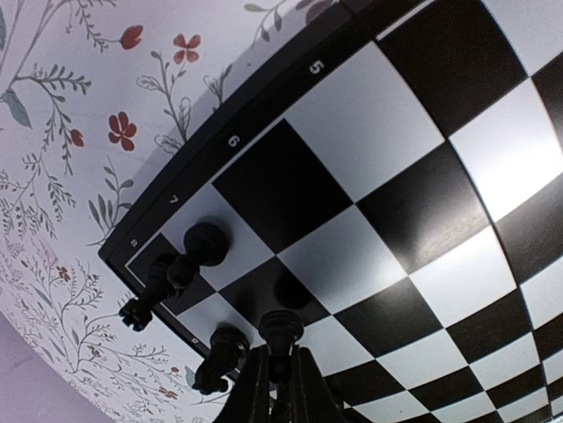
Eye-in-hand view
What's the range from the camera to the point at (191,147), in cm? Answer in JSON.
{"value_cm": 9.0}
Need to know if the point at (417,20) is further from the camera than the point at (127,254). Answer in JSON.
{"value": false}
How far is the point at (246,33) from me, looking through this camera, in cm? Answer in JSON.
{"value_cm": 8.6}
